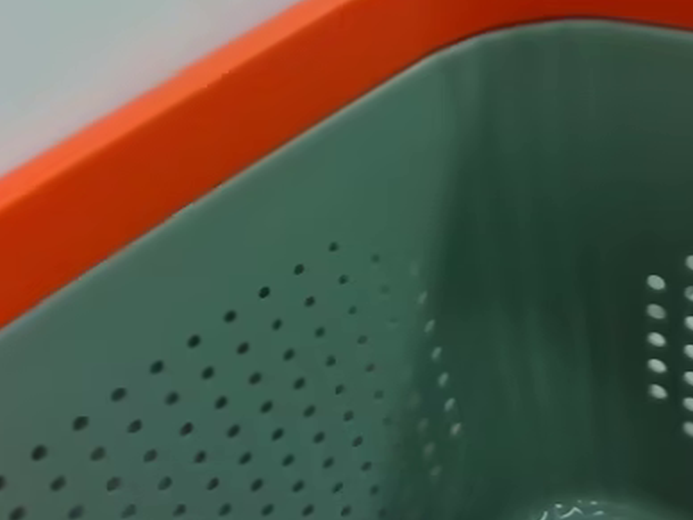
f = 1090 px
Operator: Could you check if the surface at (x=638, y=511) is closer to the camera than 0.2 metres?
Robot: no
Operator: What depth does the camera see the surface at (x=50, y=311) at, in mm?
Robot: roughly 208 millimetres
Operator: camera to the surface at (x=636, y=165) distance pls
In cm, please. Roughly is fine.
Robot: roughly 26 centimetres
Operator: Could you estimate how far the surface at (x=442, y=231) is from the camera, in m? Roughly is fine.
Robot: roughly 0.27 metres
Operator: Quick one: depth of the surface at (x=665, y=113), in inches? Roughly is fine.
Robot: roughly 10 inches
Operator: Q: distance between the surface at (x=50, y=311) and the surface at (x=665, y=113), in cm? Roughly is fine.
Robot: roughly 14 centimetres
